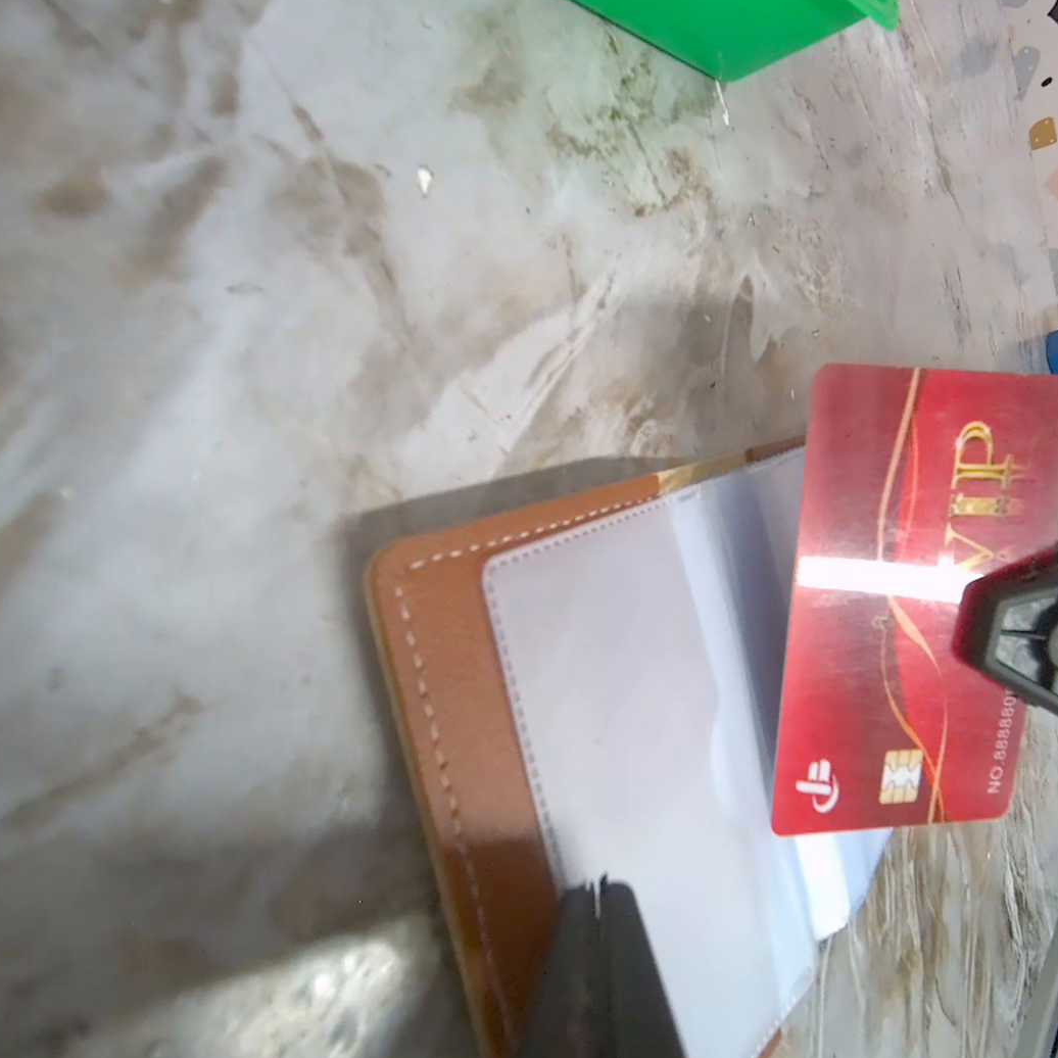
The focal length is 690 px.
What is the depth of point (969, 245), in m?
0.355
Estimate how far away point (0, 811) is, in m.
0.063
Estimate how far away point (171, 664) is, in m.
0.074
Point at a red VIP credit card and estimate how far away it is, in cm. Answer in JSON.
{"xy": [921, 574], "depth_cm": 13.1}
